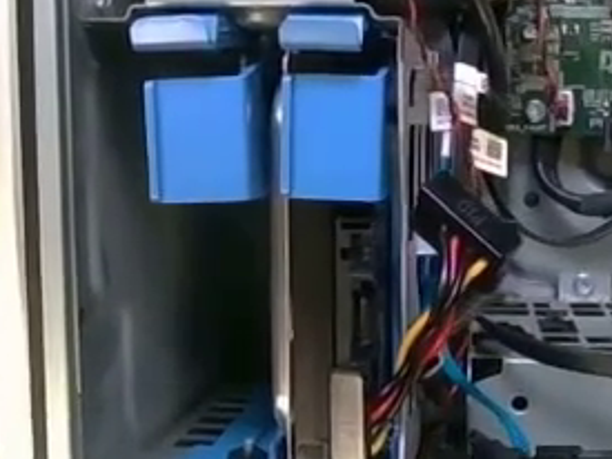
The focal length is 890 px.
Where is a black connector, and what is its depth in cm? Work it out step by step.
Pixel: (446, 210)
Edges: (420, 193), (503, 260)
Apparent span = √((503 − 420)² + (260 − 193)²) = 107 px
Actual span ≈ 2.2 cm
Distance from the camera = focal length × actual span ÷ apparent span = 890 × 2.2 ÷ 107 = 18.3 cm
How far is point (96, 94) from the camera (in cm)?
19.6
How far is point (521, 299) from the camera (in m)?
0.325
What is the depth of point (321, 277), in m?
0.194
